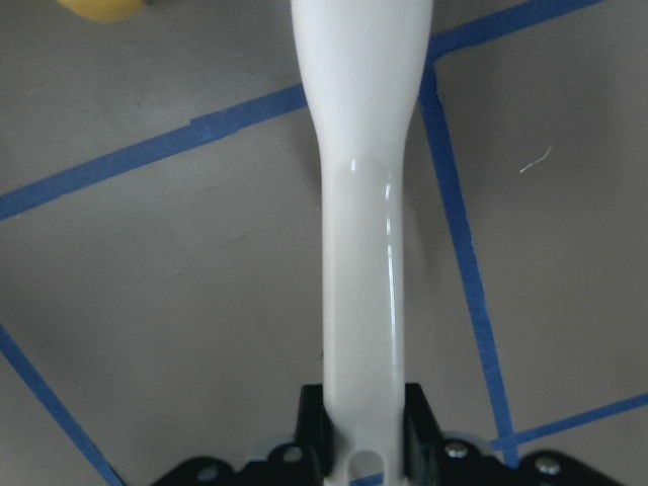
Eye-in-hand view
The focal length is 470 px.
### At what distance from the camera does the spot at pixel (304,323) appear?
25.1 centimeters.

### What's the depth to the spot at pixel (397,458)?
Maybe 13.0 centimeters.

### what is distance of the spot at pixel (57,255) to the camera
About 22.2 centimeters.

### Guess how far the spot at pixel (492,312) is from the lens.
Somewhere near 25.9 centimeters.

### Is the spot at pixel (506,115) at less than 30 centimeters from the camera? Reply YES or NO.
YES.

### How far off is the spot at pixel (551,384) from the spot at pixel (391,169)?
I get 22.2 centimeters.

